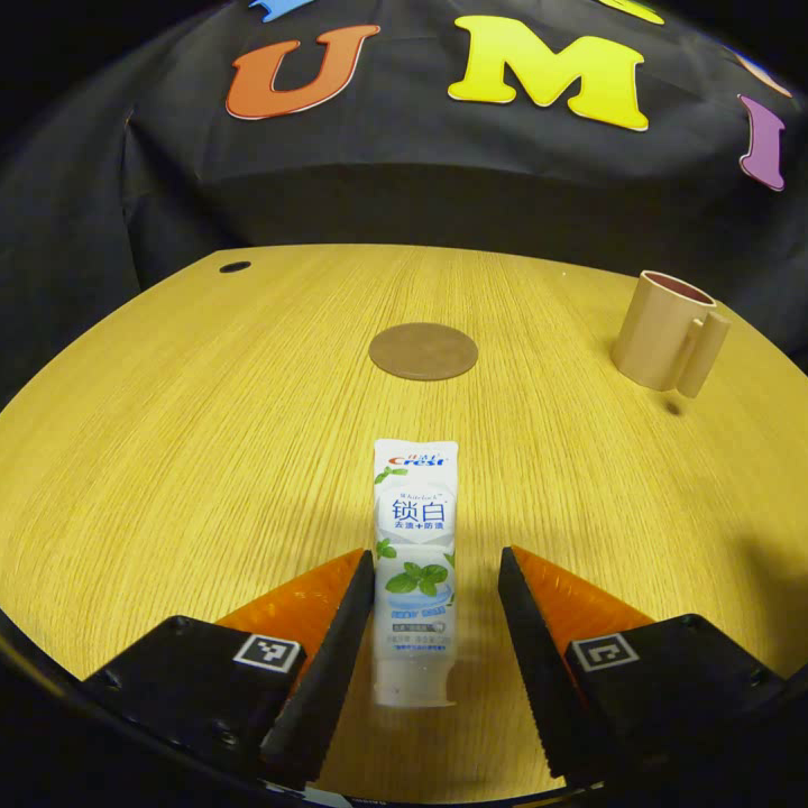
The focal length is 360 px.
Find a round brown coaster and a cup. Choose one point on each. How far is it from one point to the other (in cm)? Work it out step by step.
Round brown coaster: pixel (423, 351), depth ≈ 29.6 cm
Cup: pixel (669, 331), depth ≈ 23.4 cm
Gap across the image ≈ 19.4 cm
Depth gap = 29.6 - 23.4 = 6.2 cm
Distance = √(gap across the image² + depth gap²) = √(19.4² + 6.2²) = 20.4 cm
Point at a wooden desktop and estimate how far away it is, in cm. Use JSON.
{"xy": [177, 450], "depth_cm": 19.0}
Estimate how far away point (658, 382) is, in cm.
27.4
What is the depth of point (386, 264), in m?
0.470
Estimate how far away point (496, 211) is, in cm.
50.9
